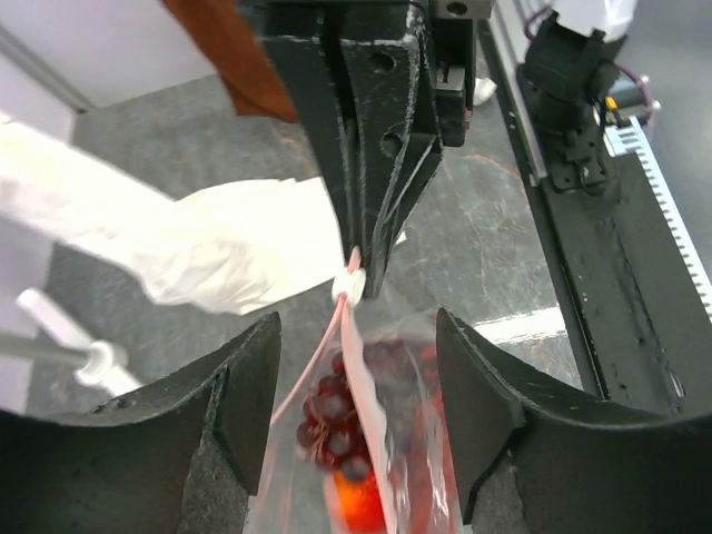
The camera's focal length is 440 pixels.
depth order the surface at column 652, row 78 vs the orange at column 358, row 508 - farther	surface at column 652, row 78
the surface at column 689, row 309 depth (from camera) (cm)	43.9
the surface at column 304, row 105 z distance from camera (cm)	15.2
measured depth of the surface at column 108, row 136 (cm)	73.4
